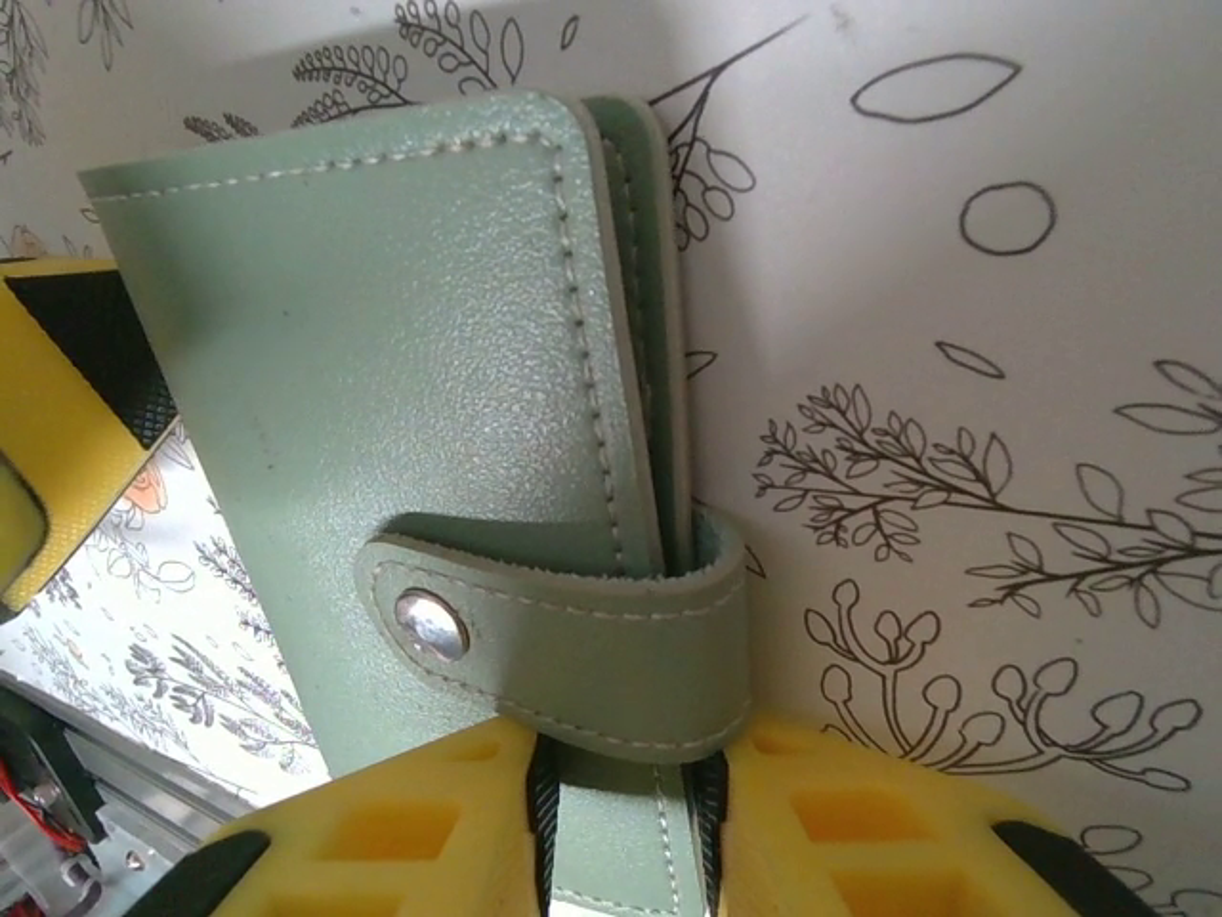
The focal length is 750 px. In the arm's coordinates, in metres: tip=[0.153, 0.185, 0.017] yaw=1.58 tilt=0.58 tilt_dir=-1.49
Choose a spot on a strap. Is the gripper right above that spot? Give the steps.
Strap: pixel (617, 667)
Going straight down, the gripper lands at: (626, 742)
Error right in the picture ≈ 0.005 m
Error up in the picture ≈ 0.023 m
Picture right, in the arm's axes = (cos(yaw), sin(yaw)) = (cos(1.58), sin(1.58)) = (-0.009, 1.000)
Picture up, in the arm's axes = (-sin(yaw), cos(yaw)) = (-1.000, -0.009)
Move = error right · picture right + error up · picture up = 0.005 · (-0.009, 1.000) + 0.023 · (-1.000, -0.009) = (-0.023, 0.005) m
Goal = tip + move = (0.153, 0.185) + (-0.023, 0.005) = (0.130, 0.190) m
Distance to move = √((-0.023)² + 0.005²) = 0.024 m
Lined up (within 0.02 m)? 0.024 ≥ 0.02, so no
